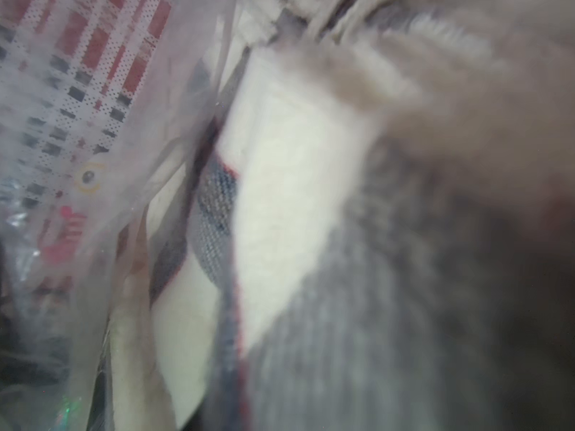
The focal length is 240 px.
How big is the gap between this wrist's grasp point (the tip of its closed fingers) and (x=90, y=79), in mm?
579

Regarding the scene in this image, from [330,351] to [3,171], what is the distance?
0.634 meters

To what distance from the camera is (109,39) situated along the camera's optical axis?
437 mm

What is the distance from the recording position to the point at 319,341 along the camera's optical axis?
0.049 meters

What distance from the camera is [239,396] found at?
67 millimetres

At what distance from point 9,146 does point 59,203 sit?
11.5 cm

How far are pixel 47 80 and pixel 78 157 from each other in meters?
0.126

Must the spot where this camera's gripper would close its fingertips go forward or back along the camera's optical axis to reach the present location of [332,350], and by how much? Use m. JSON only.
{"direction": "back", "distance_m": 0.049}

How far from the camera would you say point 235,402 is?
0.202 feet

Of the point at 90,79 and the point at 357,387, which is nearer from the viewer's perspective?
the point at 357,387

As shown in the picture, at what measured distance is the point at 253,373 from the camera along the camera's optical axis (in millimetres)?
67

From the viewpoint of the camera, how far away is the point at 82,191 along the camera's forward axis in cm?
36.4

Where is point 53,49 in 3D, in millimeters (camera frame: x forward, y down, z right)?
(401, -263, -398)

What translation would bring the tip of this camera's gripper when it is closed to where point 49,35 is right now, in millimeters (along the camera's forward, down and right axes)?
(297, -329, -397)

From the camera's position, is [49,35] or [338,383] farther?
[49,35]

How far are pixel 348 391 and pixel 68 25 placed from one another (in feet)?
2.037

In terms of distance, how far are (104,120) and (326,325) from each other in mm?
598

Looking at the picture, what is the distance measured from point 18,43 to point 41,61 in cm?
3.0

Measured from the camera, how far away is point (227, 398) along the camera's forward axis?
6.2 centimetres

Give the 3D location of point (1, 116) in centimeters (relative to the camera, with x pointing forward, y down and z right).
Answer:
(39.2, -15.3, -47.4)

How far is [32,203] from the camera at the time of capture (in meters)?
0.451

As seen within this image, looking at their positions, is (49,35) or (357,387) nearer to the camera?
(357,387)

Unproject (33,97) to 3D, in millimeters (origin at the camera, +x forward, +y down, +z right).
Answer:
(406, -188, -436)

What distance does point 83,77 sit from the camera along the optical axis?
434mm
